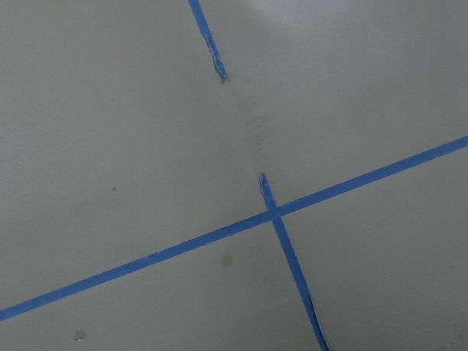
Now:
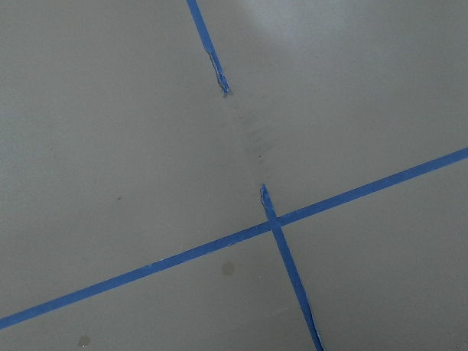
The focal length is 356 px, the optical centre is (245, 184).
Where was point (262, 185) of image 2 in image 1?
[261, 174]
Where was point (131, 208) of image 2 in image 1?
[126, 198]
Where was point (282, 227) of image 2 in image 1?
[282, 217]
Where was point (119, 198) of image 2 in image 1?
[114, 188]
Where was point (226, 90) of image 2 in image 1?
[224, 76]
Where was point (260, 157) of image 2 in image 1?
[259, 145]
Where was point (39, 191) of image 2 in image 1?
[31, 182]
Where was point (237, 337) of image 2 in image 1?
[237, 330]
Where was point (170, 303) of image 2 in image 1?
[167, 296]
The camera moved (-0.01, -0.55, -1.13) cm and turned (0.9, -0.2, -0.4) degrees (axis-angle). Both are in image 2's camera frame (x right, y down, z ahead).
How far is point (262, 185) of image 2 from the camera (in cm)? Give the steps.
Match in image 1: (261, 174)
Lens distortion: small
Without the rotation = (261, 174) rotated by (-0.9, 0.2, 0.4) degrees = (262, 180)
Disparity in y = 180 - 185 = -5 px, too small to triangulate
Depth: about 36.7 cm
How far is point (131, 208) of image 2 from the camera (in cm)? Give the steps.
Match in image 1: (126, 198)
Lens distortion: small
Without the rotation = (126, 198) rotated by (-0.9, 0.2, 0.4) degrees = (127, 203)
Disparity in y = 203 - 208 = -5 px, too small to triangulate
Depth: about 37.1 cm
